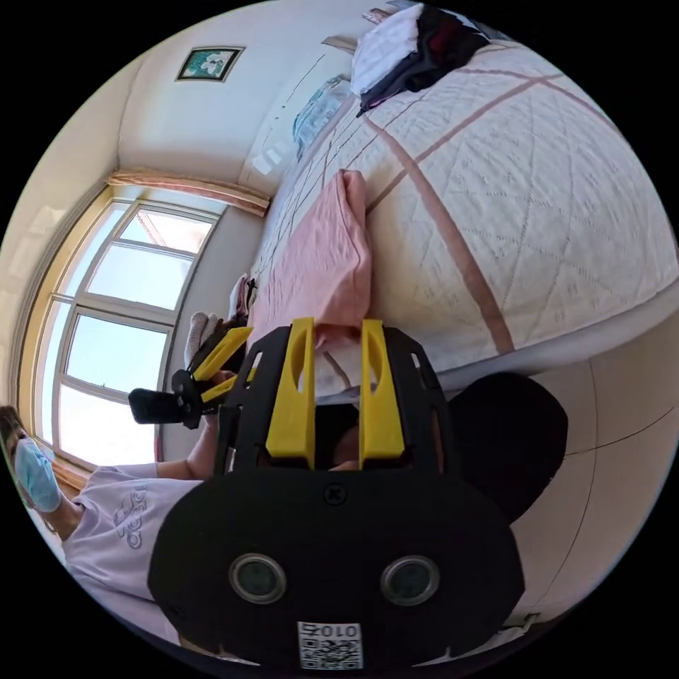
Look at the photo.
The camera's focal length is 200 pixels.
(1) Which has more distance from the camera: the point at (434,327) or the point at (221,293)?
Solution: the point at (221,293)
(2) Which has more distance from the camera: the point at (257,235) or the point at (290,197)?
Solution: the point at (257,235)
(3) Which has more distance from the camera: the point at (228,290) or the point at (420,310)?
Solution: the point at (228,290)
